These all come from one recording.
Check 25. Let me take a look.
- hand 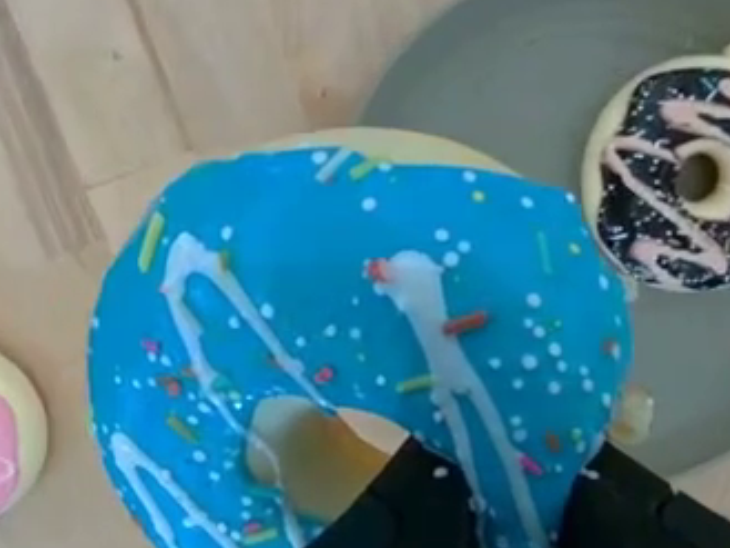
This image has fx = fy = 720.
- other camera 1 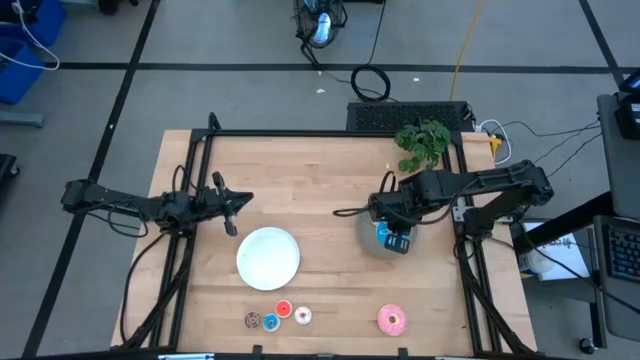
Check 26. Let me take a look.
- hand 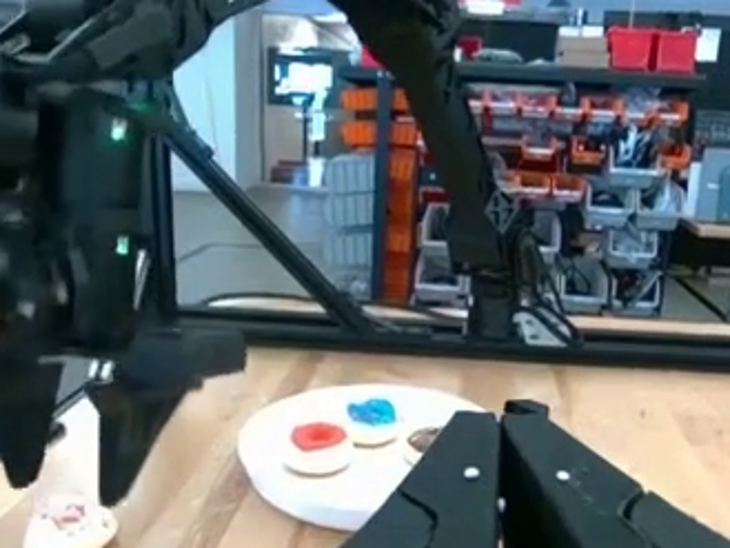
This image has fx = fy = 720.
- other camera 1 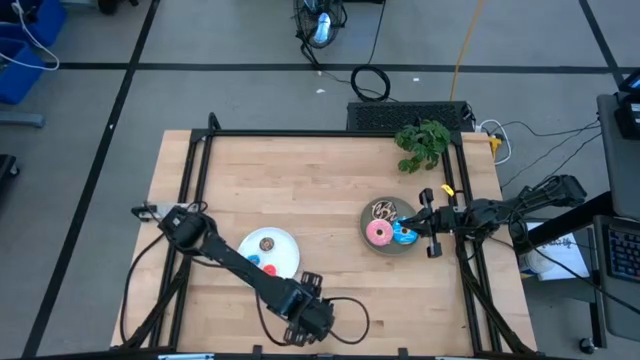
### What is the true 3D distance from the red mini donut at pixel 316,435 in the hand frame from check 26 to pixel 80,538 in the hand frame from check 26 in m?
0.16 m

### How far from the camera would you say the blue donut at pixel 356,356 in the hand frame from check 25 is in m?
0.08 m

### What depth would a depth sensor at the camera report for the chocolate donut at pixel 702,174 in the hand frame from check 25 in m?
0.25 m

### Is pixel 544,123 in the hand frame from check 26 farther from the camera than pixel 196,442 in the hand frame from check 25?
yes

